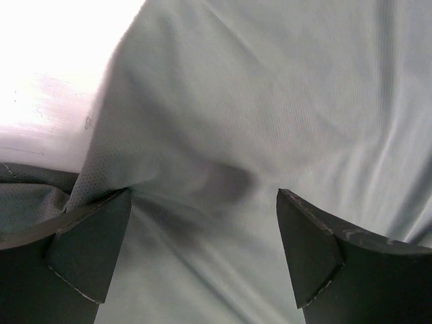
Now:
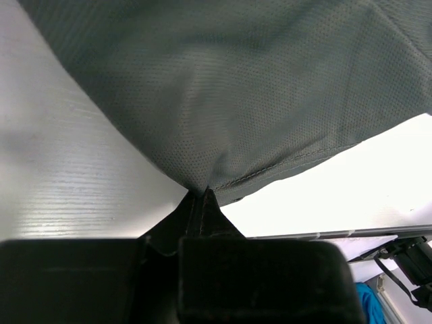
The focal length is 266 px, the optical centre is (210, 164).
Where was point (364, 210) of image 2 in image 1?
out of view
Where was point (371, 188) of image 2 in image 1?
out of view
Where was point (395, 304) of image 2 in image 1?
out of view
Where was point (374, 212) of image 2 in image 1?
out of view
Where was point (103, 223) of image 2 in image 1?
out of view
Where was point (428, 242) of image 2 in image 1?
out of view
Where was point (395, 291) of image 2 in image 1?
out of view
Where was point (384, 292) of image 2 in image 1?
out of view
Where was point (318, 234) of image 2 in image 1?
out of view
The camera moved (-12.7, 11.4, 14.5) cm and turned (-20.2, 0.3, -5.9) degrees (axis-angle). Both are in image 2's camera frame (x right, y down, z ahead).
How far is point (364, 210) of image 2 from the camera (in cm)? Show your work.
Match in image 1: out of view, so can't triangulate
Depth by eye: about 28.8 cm
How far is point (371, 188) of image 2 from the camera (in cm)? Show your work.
Match in image 1: out of view, so can't triangulate
Depth by eye: about 24.7 cm
